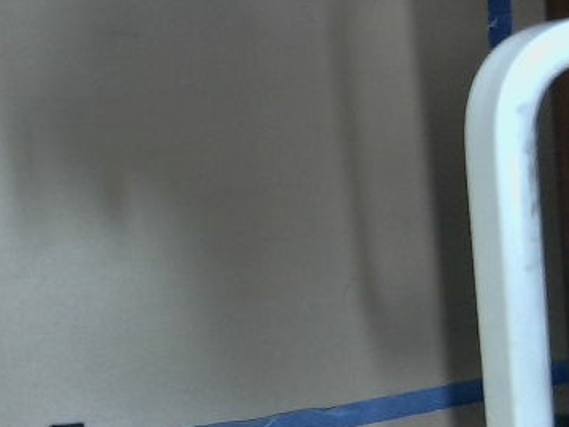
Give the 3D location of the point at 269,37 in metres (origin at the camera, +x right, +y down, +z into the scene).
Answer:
(-0.006, -0.065, 0.268)

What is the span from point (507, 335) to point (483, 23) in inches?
6.74

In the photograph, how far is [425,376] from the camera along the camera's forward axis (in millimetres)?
304

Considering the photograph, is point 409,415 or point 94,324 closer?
point 94,324

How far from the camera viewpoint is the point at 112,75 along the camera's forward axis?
25.8 centimetres

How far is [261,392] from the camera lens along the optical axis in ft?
0.95

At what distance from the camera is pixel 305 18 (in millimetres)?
270

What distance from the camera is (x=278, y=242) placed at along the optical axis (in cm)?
28.2

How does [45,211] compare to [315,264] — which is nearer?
[45,211]

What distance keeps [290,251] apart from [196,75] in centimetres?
7.6

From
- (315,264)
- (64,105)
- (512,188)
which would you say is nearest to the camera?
(512,188)

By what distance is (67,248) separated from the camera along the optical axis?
265 mm

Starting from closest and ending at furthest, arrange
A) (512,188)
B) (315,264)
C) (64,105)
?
1. (512,188)
2. (64,105)
3. (315,264)

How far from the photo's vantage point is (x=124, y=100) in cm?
26.1

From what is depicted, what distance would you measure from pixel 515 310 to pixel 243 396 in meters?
0.16

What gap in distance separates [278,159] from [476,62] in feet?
0.28

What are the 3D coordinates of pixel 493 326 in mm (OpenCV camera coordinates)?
(42, 23, 152)

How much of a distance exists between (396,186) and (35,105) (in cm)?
13.8

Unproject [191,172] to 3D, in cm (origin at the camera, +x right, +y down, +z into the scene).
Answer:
(-3.4, -1.5, 27.0)

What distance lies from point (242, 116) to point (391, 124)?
5.8 cm

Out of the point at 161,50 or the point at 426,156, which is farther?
the point at 426,156

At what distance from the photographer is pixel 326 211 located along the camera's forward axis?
284 mm

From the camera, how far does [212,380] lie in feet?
0.94
